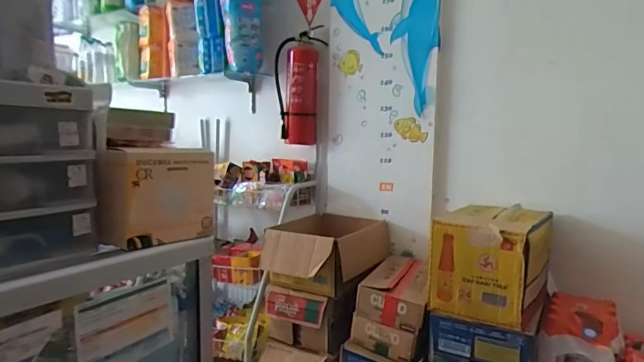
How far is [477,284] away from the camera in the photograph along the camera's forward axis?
120.1 centimetres

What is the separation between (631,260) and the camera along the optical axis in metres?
1.40

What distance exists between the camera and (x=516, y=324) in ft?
3.76

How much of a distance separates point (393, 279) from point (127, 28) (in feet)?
6.63

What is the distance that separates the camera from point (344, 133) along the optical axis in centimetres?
180.7

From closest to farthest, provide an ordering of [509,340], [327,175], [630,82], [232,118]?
[509,340] < [630,82] < [327,175] < [232,118]

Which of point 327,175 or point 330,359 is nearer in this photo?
point 330,359

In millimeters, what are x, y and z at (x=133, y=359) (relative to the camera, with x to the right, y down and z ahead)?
(-228, 216, 537)

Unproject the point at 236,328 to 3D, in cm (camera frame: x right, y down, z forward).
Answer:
(-31.8, 55.2, 165.8)

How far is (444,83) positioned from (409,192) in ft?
1.37

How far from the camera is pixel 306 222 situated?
5.728 feet

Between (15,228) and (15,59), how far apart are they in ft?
0.67

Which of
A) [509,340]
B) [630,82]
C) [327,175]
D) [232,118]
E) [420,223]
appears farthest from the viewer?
[232,118]

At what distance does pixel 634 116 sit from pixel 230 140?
1.64m

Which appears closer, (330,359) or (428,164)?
(330,359)

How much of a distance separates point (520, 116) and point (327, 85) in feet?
2.47

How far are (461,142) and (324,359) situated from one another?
876 millimetres

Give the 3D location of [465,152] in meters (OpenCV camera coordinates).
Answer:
(0.511, -0.103, 1.582)

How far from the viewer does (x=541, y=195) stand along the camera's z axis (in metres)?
1.50

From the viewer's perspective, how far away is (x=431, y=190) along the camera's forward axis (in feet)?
5.33

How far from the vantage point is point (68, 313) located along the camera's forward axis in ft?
1.54

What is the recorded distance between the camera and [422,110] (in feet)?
5.33
